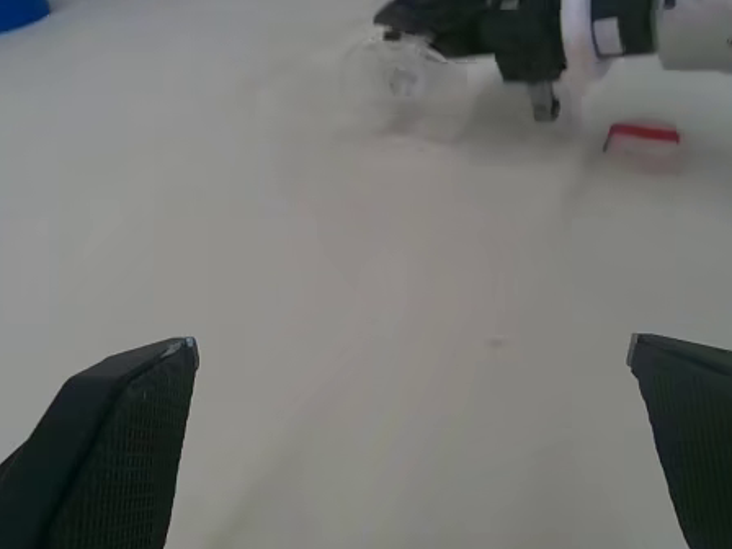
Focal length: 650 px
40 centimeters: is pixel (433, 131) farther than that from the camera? Nope.
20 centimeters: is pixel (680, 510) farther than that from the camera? Nope.
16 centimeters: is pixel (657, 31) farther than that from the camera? Yep.
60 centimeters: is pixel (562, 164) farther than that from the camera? Nope.
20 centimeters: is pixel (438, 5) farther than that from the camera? Yep.
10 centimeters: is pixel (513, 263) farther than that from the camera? Yep.
